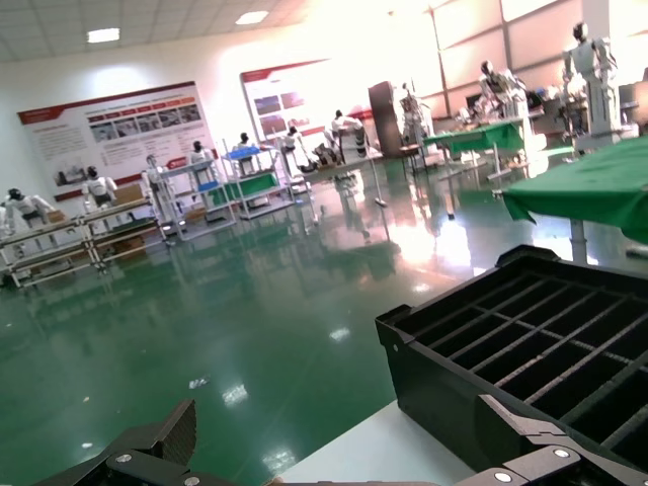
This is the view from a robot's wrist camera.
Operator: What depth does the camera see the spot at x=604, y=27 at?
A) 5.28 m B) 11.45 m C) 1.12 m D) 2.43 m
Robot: A
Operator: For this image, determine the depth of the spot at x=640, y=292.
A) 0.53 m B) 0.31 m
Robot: A
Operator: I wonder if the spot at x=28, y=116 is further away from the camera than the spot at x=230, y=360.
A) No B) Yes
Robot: B
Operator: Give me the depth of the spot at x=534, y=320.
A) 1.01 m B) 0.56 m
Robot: B
